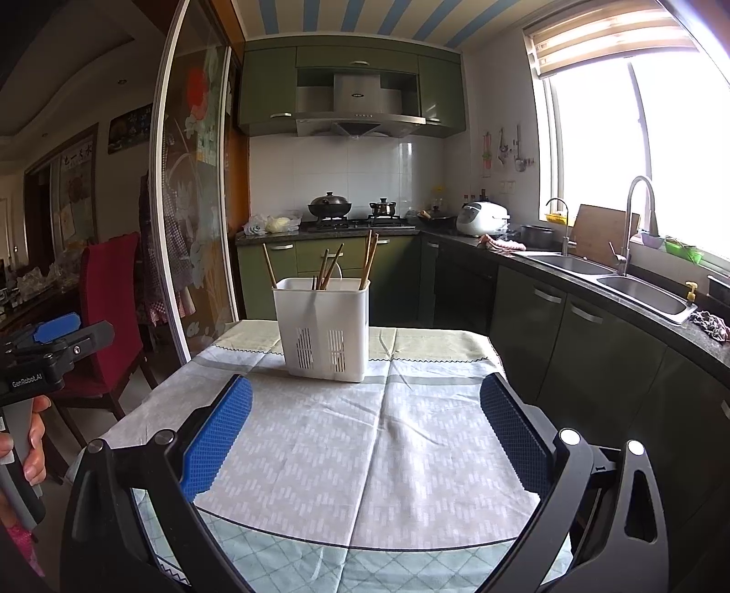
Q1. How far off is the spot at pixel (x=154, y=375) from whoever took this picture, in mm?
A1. 1520 millimeters

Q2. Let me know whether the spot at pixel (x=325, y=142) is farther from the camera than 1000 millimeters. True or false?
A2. true

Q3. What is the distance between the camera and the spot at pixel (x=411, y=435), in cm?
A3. 32.8 centimeters

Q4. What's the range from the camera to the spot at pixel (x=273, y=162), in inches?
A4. 80.5 inches

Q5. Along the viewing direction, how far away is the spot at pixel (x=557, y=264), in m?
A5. 1.090 meters

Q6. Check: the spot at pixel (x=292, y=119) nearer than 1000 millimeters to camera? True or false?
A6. false

